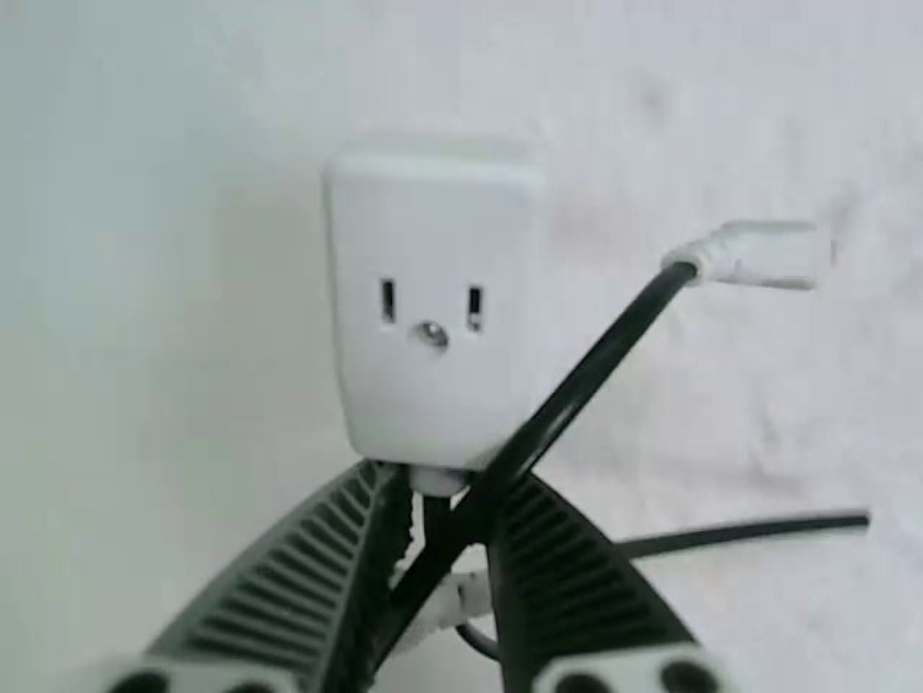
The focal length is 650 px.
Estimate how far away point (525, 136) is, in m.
0.227
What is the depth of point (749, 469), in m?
0.215
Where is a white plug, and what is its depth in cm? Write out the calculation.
Location: (437, 224)
Edge pixels: (333, 303), (532, 303)
Apparent size = 532 - 333 = 199 px
Real size ≈ 3.1 cm
Depth = focal length × real size / apparent size = 650 × 3.1 / 199 = 10.1 cm
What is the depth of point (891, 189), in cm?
19.8
